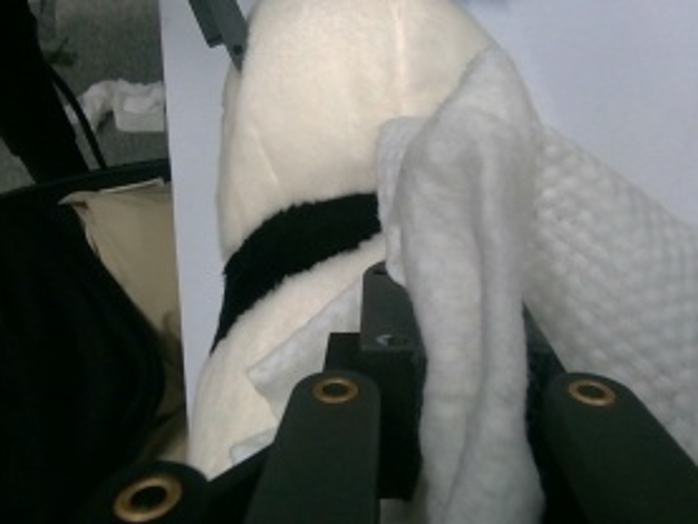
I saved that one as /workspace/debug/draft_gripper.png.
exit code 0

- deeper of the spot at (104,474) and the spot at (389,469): spot at (104,474)
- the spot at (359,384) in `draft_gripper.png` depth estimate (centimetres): 7.4
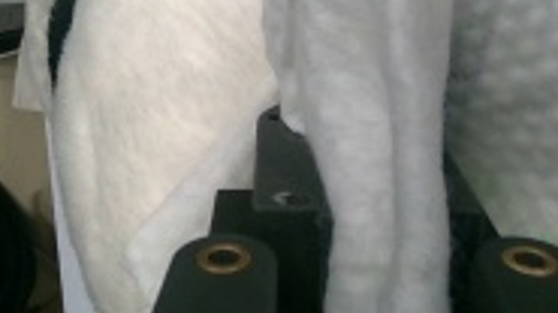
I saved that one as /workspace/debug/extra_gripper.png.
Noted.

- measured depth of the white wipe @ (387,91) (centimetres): 8.3
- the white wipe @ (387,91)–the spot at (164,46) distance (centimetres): 7.3
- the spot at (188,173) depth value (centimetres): 12.1
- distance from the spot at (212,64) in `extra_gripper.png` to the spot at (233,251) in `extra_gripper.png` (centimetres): 6.4
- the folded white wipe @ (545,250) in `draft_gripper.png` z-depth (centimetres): 9.8
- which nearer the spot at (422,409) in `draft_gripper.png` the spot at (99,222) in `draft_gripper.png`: spot at (422,409) in `draft_gripper.png`
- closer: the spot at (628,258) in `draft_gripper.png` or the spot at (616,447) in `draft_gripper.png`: spot at (616,447) in `draft_gripper.png`
